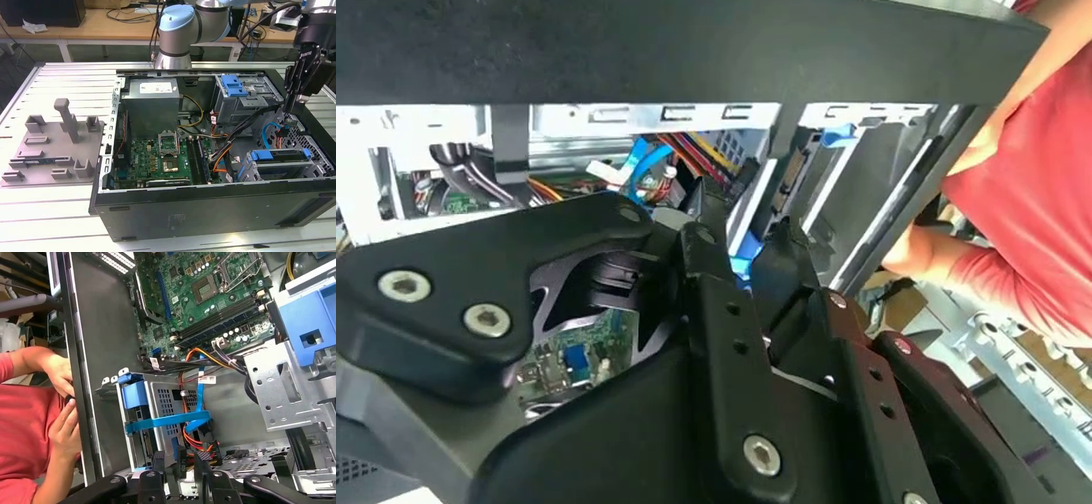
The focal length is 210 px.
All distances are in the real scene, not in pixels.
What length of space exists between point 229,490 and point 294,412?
3.31 inches

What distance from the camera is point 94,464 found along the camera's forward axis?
252 mm

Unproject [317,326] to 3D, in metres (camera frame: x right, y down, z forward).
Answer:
(0.097, -0.035, 0.133)

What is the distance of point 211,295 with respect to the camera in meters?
0.341

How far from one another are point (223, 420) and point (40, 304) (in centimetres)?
57.0

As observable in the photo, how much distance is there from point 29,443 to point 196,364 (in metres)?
0.717

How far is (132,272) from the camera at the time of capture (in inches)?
17.62

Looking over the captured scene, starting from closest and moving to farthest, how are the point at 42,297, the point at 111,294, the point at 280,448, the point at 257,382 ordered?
the point at 257,382 → the point at 280,448 → the point at 111,294 → the point at 42,297

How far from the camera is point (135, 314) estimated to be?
1.453 ft

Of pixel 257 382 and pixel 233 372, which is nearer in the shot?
pixel 257 382

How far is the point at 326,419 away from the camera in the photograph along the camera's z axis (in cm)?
13.6

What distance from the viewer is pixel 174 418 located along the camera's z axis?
7.35 inches

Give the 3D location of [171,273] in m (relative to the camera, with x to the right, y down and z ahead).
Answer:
(0.009, -0.202, 0.391)

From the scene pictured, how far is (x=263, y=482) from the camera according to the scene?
107 millimetres

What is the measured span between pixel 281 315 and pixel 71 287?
28.9 centimetres

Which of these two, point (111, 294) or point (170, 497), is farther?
point (111, 294)

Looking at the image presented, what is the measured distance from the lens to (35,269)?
7.214 ft

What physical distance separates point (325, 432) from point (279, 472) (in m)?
0.041

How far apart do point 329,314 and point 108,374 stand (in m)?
0.267

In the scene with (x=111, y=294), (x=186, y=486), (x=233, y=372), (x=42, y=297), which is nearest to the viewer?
(x=186, y=486)

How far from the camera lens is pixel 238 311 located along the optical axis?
0.311 m

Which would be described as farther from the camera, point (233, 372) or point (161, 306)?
point (161, 306)

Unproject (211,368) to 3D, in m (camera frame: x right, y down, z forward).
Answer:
(0.063, -0.016, 0.297)
